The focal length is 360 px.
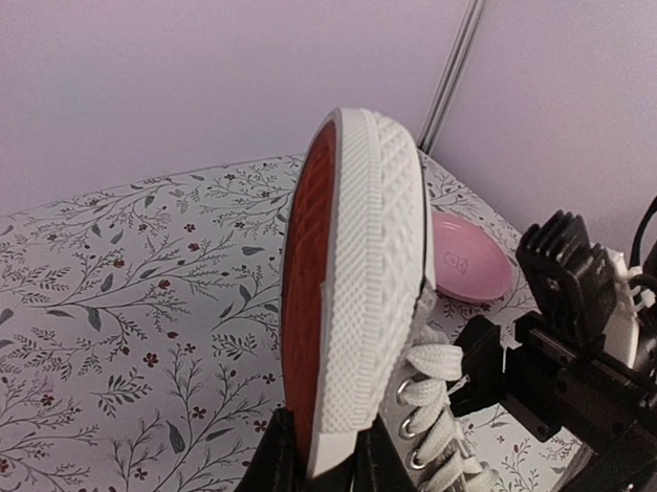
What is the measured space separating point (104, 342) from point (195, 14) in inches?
17.47

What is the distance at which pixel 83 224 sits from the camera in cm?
44.0

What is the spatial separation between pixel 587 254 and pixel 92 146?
584 mm

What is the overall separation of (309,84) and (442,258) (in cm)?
38.3

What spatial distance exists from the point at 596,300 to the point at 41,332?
484 millimetres

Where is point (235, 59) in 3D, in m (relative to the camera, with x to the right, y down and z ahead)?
(-0.145, -0.290, 0.491)

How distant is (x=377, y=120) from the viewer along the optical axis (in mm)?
91

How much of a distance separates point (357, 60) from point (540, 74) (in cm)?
38.1

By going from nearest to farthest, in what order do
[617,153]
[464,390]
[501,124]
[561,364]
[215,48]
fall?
1. [561,364]
2. [464,390]
3. [215,48]
4. [617,153]
5. [501,124]

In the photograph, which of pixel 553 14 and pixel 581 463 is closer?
pixel 581 463

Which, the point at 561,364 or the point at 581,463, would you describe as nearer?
the point at 561,364

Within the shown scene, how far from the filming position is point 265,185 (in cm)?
60.2

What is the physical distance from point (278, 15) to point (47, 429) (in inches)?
24.42

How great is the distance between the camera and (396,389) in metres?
0.106

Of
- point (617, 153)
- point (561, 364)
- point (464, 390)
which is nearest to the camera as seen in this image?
point (561, 364)

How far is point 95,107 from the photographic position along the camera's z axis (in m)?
0.411

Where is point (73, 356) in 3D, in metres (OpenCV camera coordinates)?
(-0.276, 0.121, 0.308)

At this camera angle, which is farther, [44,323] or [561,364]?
[44,323]

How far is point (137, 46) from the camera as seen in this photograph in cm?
39.2

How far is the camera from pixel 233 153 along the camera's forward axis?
0.615 metres

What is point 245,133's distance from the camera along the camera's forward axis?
1.968 feet

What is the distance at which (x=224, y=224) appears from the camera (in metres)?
0.510

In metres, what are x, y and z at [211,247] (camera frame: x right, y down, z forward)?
(-0.160, 0.002, 0.471)
